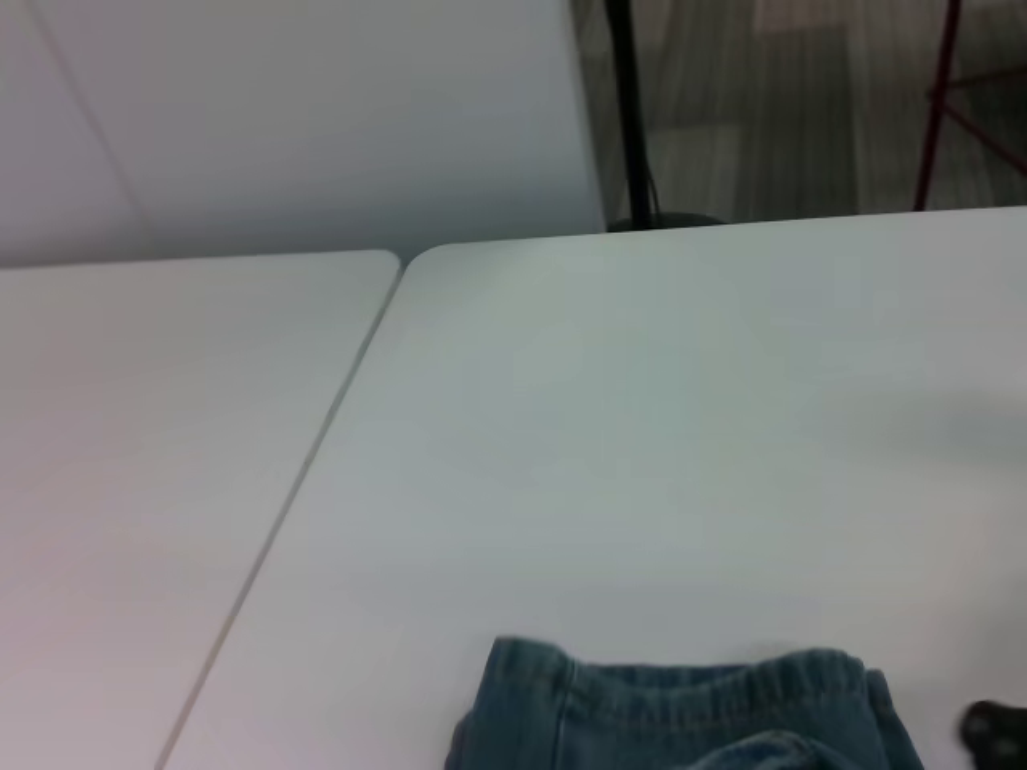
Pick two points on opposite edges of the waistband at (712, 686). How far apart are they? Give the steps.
Actual size ≈ 17.0 cm
Endpoints: (483, 679), (887, 693)
Apparent size = √((887 − 483)² + (693 − 679)²) = 404 px
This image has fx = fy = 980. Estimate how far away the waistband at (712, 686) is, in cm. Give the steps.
Depth = focal length × actual size ÷ apparent size = 980 × 17.0 ÷ 404 = 41.2 cm
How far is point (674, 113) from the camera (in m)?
2.237
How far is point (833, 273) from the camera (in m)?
0.609
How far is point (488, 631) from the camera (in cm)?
47.6
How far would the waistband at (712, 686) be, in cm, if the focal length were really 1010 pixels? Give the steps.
Depth = focal length × actual size ÷ apparent size = 1010 × 17.0 ÷ 404 = 42.5 cm
